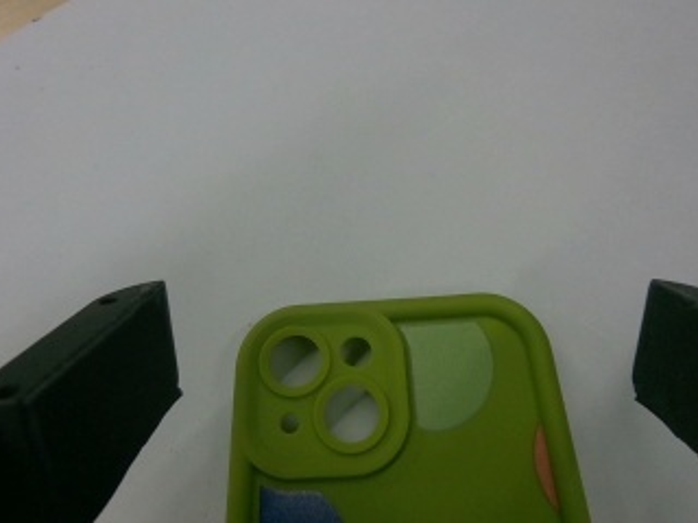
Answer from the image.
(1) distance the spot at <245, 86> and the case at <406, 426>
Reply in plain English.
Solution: Going straight from the spot at <245, 86> to the case at <406, 426> covers 13.9 centimeters.
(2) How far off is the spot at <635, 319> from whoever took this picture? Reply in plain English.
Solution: Seen from the camera, the spot at <635, 319> lies at a depth of 13.0 centimeters.
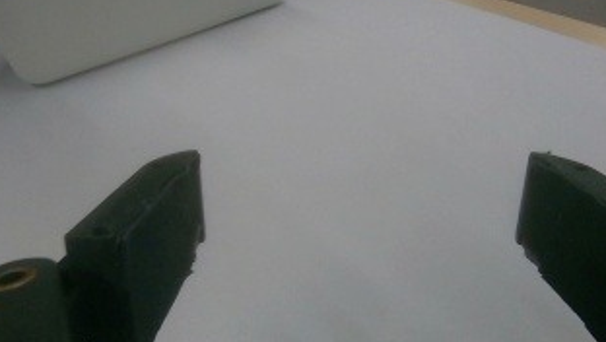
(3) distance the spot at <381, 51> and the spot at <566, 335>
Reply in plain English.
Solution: Going straight from the spot at <381, 51> to the spot at <566, 335> covers 26.1 centimeters.
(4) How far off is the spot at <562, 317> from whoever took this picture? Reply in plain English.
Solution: Seen from the camera, the spot at <562, 317> lies at a depth of 18.1 centimeters.
